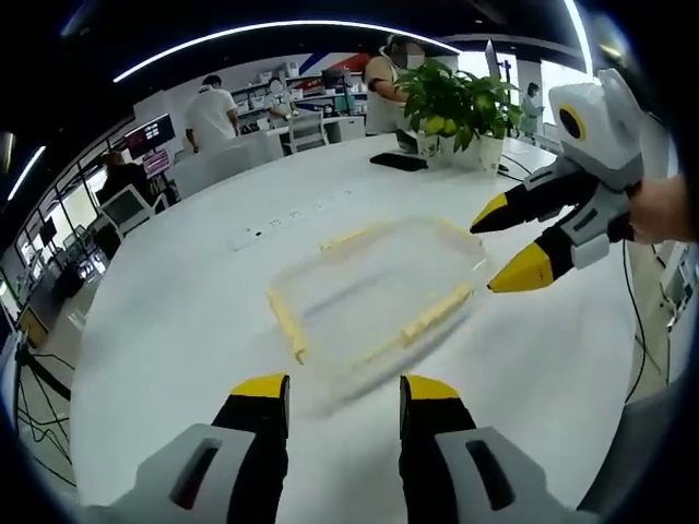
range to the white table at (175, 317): 25.9 centimeters.
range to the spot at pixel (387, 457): 12.8 centimeters.
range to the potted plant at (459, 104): 40.8 centimeters.
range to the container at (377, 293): 25.5 centimeters.
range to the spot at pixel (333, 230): 36.3 centimeters.
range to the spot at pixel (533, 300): 20.8 centimeters.
